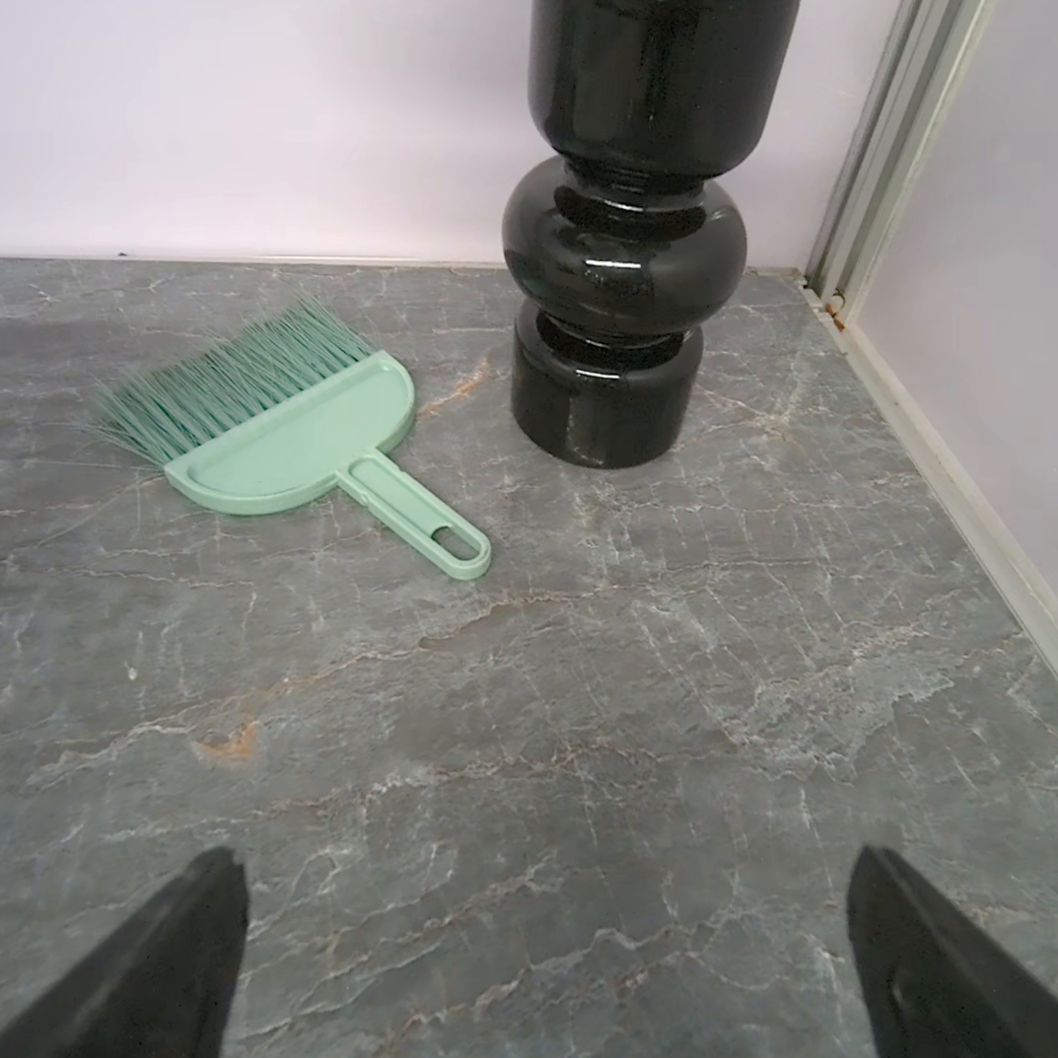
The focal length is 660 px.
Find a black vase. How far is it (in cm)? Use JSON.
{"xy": [659, 57], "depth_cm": 20.4}
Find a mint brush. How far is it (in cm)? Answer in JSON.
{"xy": [271, 419], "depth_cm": 31.0}
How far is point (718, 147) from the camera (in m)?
0.23
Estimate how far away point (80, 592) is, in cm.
25.0
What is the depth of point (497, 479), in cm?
30.8
